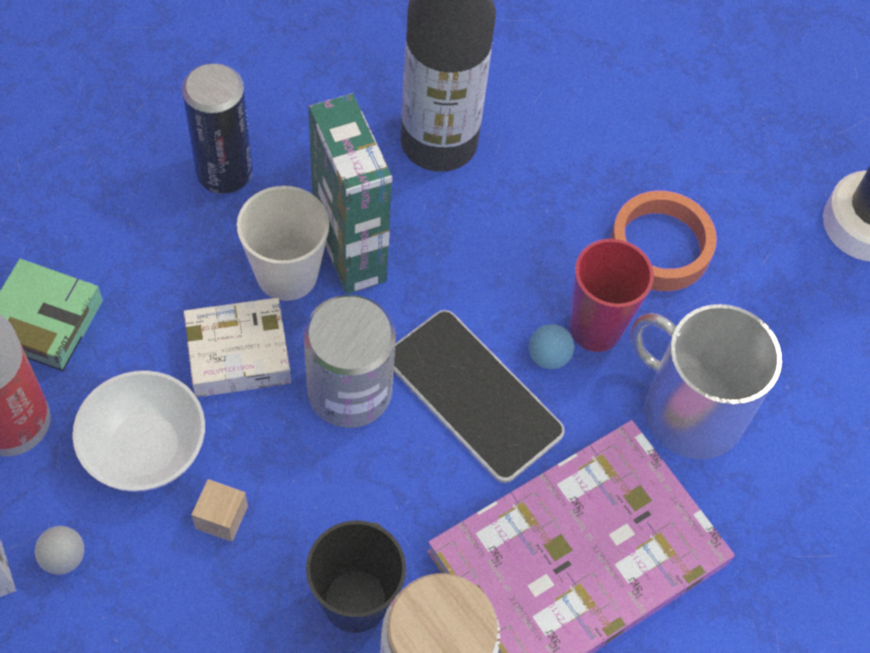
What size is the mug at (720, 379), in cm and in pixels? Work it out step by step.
Physical size ≈ 11.4 cm
Endpoints: (648, 390), (779, 372)
Size in the image = √((779 − 648)² + (390 − 372)²) = 132 px
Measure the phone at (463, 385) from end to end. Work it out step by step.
Physical size ≈ 16.1 cm
Endpoints: (411, 332), (536, 459)
Size in the image = √((536 − 411)² + (459 − 332)²) = 178 px
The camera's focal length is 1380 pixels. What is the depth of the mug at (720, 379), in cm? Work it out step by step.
Depth = focal length × physical size / size in the image = 1380 × 11.4 / 132 = 119.2 cm
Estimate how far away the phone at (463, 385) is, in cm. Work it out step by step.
Depth = focal length × physical size / size in the image = 1380 × 16.1 / 178 = 124.8 cm
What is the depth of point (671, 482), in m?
1.162
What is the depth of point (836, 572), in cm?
115.7
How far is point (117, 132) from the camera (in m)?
1.327
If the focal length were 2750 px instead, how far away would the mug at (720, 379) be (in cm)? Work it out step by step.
Depth = focal length × physical size / size in the image = 2750 × 11.4 / 132 = 237.5 cm
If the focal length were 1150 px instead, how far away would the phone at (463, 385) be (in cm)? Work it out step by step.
Depth = focal length × physical size / size in the image = 1150 × 16.1 / 178 = 104.0 cm
